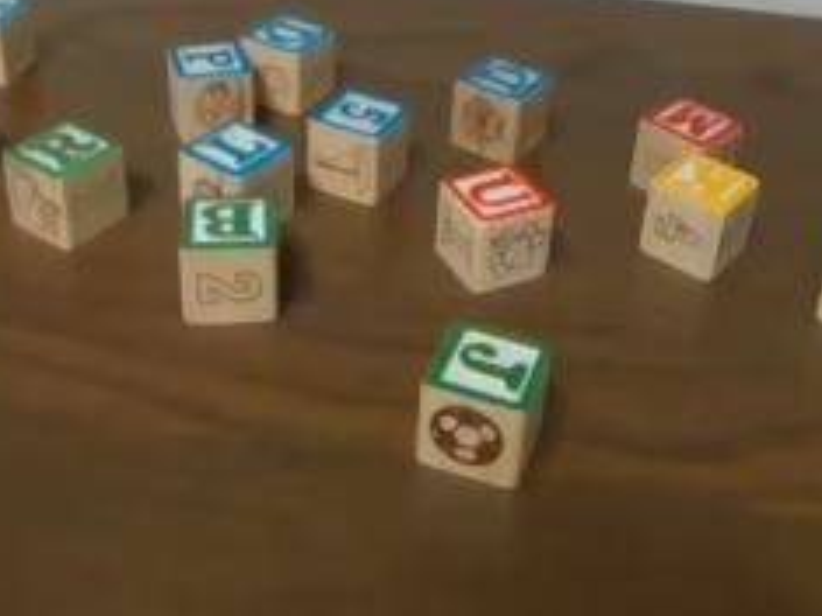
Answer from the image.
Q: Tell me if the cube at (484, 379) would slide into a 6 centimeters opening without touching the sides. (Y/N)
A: Y
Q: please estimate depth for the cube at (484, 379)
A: I'd say 313 millimeters.
